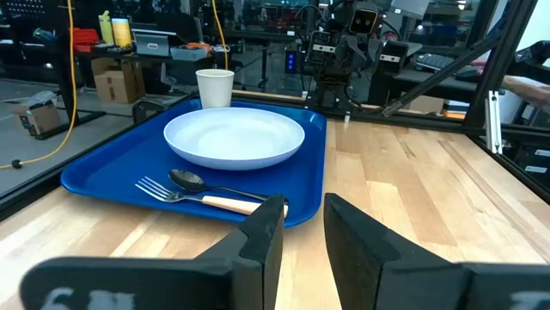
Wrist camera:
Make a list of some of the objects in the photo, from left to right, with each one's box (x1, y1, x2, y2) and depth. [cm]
1. cardboard box: [11, 101, 61, 136], 267.5 cm
2. blue tray: [61, 100, 327, 226], 41.6 cm
3. cardboard box: [92, 59, 145, 103], 320.6 cm
4. yellow bottle: [99, 10, 114, 44], 216.6 cm
5. yellow bottle: [112, 18, 131, 47], 208.6 cm
6. silver fork: [135, 177, 260, 214], 39.5 cm
7. white plate: [164, 108, 305, 170], 54.0 cm
8. black spoon: [168, 169, 269, 202], 37.7 cm
9. white cup: [196, 69, 235, 108], 59.9 cm
10. cardboard box: [405, 96, 443, 114], 94.7 cm
11. black keyboard: [416, 53, 455, 71], 125.7 cm

